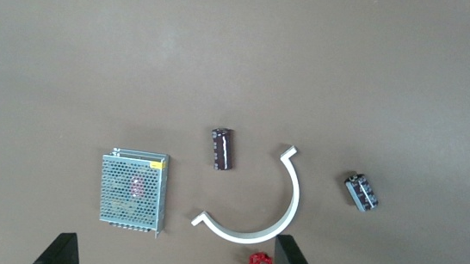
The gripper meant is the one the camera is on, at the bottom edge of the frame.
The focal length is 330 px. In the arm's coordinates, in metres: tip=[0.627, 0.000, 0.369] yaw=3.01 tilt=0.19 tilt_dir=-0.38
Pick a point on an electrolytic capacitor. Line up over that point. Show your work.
Electrolytic capacitor: pixel (221, 150)
Where the gripper would land: (234, 155)
Offset right in the image ~ -0.019 m
Offset up in the image ~ 0.012 m
Image right, in the arm's axes = (cos(yaw), sin(yaw)) = (cos(3.01), sin(3.01)) = (-0.991, 0.131)
Image up, in the arm's axes = (-sin(yaw), cos(yaw)) = (-0.131, -0.991)
Move = offset right * image right + offset up * image up = -0.019 * (-0.991, 0.131) + 0.012 * (-0.131, -0.991) = (0.017, -0.014) m
Goal = tip + move = (0.627, 0.000) + (0.017, -0.014) = (0.644, -0.014) m
Distance to move = sqrt(0.017**2 + (-0.014)**2) = 0.022 m
Already lined up (within 0.02 m)? 0.022 >= 0.02, so no
